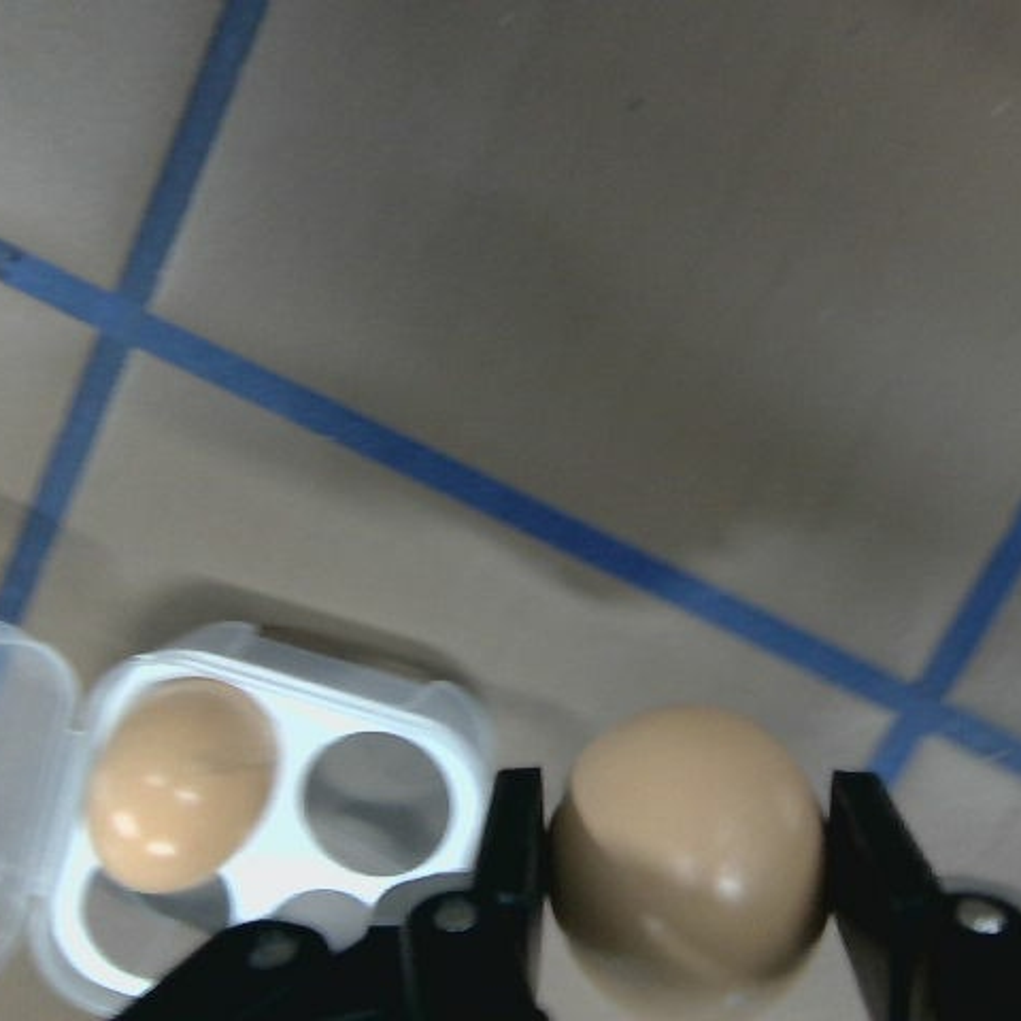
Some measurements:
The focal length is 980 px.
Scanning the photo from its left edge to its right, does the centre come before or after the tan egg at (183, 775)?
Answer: After
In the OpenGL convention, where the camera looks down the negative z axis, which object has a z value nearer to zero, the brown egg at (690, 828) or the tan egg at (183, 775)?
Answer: The brown egg
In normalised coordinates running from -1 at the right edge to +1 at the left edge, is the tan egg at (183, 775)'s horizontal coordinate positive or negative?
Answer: Positive
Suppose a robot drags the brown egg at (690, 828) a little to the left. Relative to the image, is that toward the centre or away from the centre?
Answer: Toward the centre
